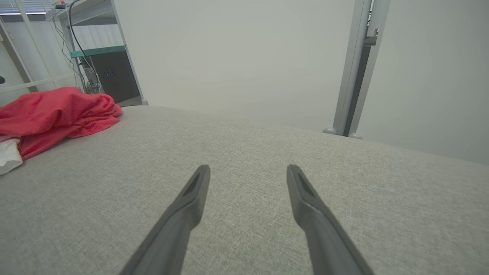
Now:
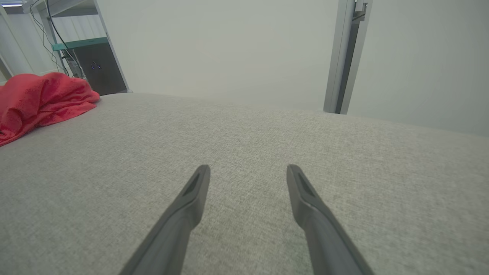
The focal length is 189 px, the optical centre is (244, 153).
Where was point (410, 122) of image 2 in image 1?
[419, 143]
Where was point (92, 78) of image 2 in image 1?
[106, 84]
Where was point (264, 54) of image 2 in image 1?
[277, 72]
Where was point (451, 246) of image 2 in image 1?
out of view
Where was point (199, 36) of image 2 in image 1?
[215, 52]
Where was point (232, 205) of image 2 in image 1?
[260, 232]
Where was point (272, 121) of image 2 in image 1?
[288, 145]
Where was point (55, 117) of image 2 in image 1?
[84, 130]
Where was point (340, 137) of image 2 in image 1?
[354, 166]
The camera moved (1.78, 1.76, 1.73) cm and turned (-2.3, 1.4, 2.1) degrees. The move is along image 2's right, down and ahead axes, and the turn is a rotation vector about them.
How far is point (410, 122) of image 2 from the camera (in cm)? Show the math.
In image 1: (419, 143)
Lens distortion: too large to triangulate
Estimated depth ~ 46.6 cm
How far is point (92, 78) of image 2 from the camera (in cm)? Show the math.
In image 1: (106, 84)
Lens distortion: small
With the camera's turn undone = (106, 84) rotated by (2.3, -1.4, -2.1) degrees = (94, 79)
Parallax in x = 94 - 92 = 2 px, too small to triangulate
Estimated depth ~ 158.8 cm
